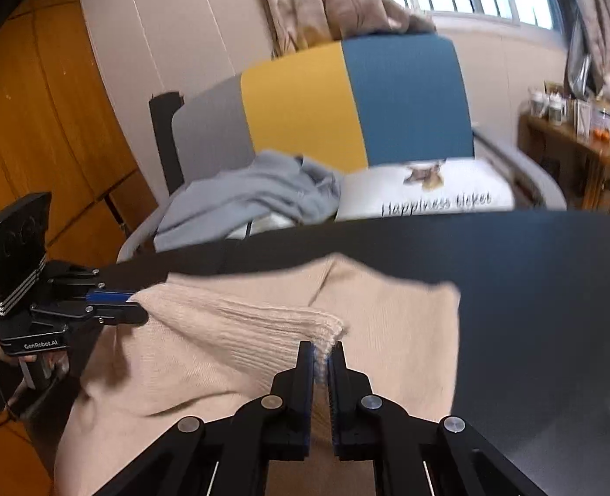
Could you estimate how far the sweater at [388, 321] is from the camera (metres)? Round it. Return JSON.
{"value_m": 0.23}
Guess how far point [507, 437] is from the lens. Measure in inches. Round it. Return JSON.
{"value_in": 5}
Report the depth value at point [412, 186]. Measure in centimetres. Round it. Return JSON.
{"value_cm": 61}
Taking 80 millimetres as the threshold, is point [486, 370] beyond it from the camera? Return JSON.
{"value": true}
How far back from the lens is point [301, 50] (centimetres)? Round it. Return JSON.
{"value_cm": 82}
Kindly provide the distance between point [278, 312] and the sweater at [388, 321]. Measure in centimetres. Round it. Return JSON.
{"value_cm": 12}
